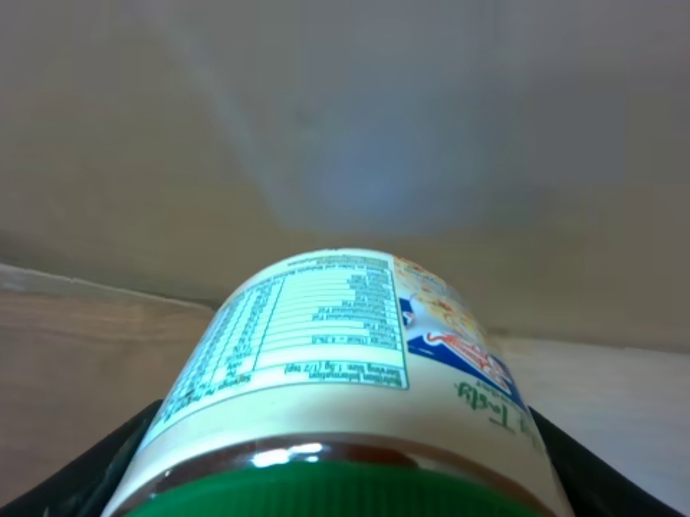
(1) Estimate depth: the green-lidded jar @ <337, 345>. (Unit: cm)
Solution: ~7.1 centimetres
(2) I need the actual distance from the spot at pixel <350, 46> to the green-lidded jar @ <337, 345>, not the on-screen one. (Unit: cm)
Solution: ~15.3 centimetres
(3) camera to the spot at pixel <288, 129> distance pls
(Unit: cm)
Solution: ~23.8 centimetres
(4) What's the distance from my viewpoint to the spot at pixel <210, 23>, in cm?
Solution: ~19.7 centimetres
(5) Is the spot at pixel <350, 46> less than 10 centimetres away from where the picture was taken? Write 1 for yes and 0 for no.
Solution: 0
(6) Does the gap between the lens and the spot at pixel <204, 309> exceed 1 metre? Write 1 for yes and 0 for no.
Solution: 0
